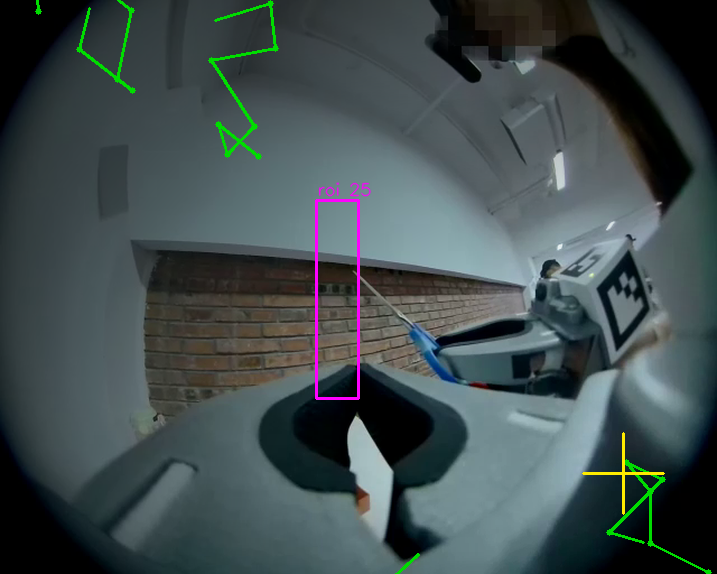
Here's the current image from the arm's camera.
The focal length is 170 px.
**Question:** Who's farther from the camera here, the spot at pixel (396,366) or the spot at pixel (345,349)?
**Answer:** the spot at pixel (396,366)

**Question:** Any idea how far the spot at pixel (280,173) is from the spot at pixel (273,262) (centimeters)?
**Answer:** 40.1 centimeters or so.

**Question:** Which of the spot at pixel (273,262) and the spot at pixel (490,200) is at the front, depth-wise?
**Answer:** The spot at pixel (273,262) sits closer.

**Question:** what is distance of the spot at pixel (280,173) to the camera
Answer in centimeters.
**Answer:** Close to 63.1 centimeters.

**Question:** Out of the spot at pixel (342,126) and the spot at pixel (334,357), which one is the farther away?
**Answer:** The spot at pixel (342,126), I'd say.

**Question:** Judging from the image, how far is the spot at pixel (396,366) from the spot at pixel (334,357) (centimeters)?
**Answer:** roughly 36.3 centimeters

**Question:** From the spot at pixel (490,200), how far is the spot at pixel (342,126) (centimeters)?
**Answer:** Looks like 339.2 centimeters.

